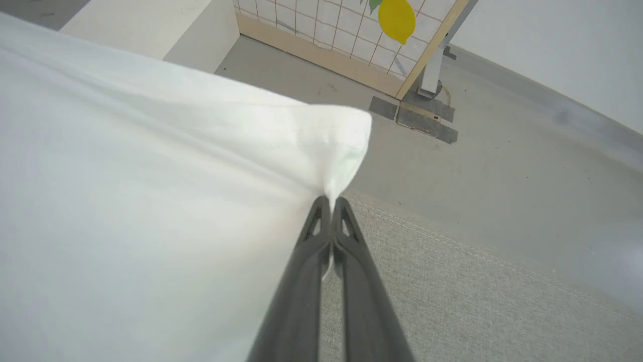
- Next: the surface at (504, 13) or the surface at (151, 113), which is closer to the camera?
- The surface at (151, 113).
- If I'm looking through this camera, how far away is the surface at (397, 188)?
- 23.2 inches.
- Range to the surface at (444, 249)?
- 8.1 inches.
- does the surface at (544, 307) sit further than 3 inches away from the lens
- Yep.
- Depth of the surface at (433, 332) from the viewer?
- 6.6 inches.
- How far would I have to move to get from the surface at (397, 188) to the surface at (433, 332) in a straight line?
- 17.4 inches.
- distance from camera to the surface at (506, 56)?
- 25.0 inches.
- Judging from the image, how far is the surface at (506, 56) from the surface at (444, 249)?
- 27.2 inches.
